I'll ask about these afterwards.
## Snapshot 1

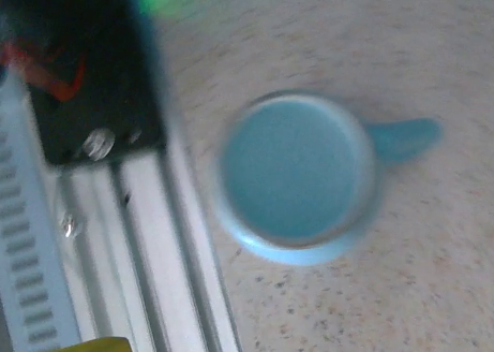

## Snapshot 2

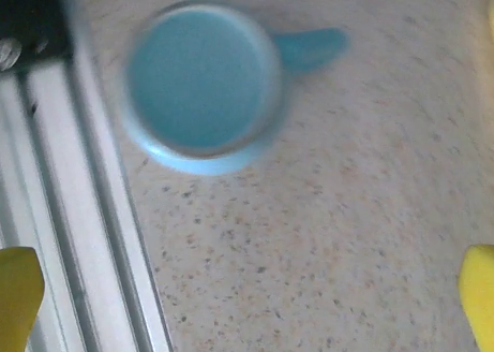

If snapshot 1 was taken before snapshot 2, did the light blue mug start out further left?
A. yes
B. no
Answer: B. no
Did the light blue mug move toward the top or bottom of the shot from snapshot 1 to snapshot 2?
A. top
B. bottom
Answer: A. top
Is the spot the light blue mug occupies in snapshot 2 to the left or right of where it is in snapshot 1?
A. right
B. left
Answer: B. left
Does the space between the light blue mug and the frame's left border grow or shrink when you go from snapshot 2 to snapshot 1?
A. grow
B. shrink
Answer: A. grow
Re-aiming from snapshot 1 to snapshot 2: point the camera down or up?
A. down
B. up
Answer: A. down
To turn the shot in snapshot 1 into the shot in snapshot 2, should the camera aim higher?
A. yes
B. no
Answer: B. no
